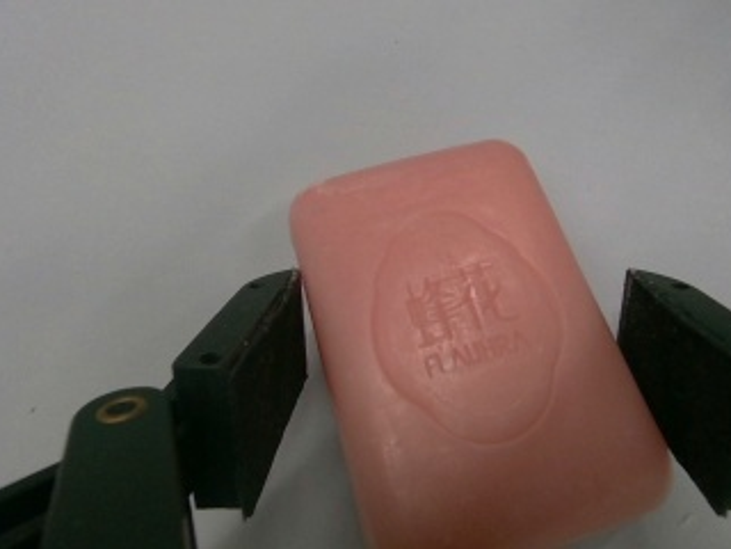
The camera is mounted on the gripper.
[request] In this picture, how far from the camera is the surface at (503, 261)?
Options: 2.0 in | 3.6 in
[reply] 3.6 in
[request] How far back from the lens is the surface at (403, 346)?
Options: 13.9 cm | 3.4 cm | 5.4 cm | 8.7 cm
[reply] 8.7 cm
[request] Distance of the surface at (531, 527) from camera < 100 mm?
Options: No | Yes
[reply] Yes
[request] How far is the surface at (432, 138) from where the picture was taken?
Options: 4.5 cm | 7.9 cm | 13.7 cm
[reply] 13.7 cm
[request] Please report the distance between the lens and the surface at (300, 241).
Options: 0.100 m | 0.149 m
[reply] 0.100 m
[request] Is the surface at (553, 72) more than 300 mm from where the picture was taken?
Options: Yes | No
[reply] No
